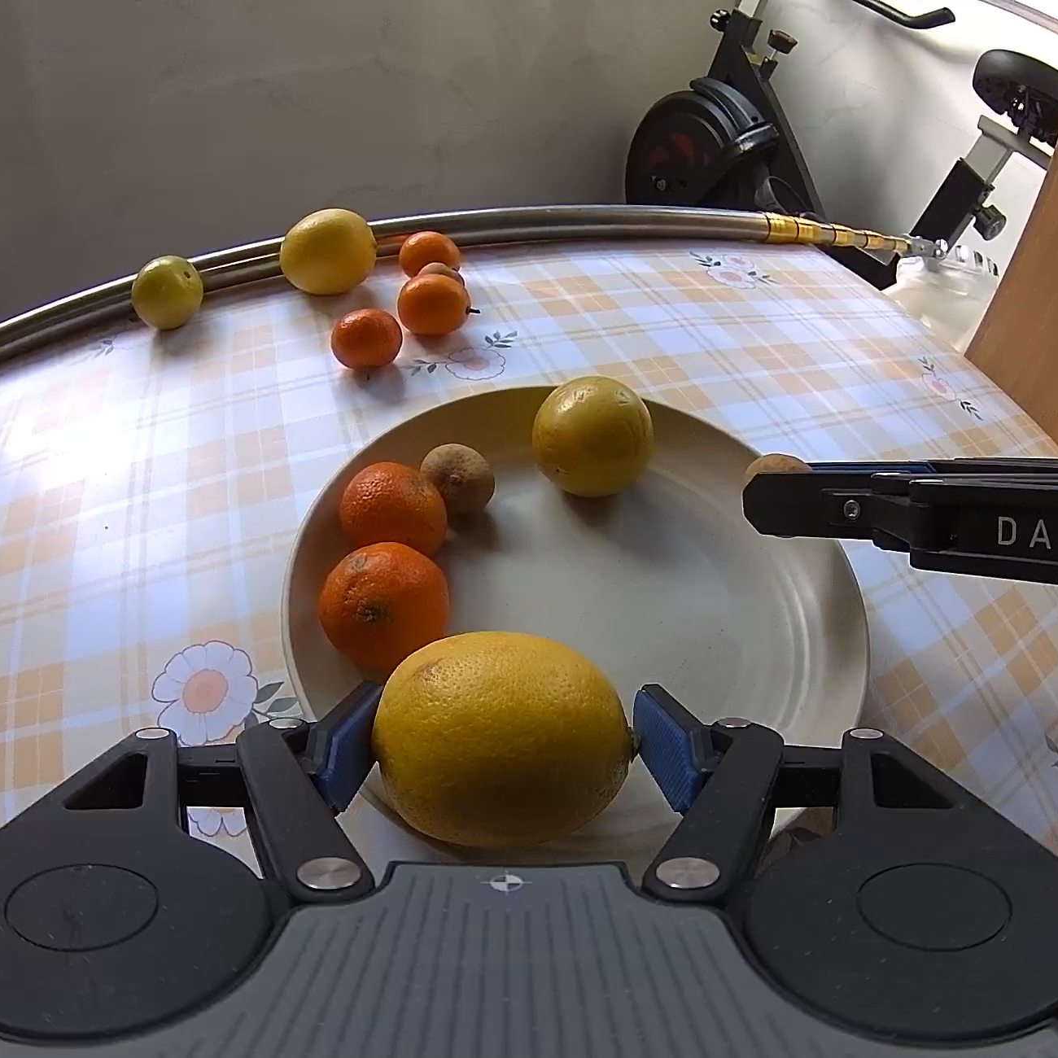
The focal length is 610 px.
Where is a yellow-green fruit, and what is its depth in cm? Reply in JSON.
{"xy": [593, 431], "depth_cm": 21.6}
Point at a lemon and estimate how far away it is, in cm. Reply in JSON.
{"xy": [499, 740], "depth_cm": 11.3}
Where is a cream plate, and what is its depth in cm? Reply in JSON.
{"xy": [657, 578], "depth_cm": 22.2}
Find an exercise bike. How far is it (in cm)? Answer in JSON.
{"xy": [715, 145], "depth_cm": 96.8}
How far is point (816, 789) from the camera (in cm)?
8.6
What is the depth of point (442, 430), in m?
0.240
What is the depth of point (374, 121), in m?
1.064
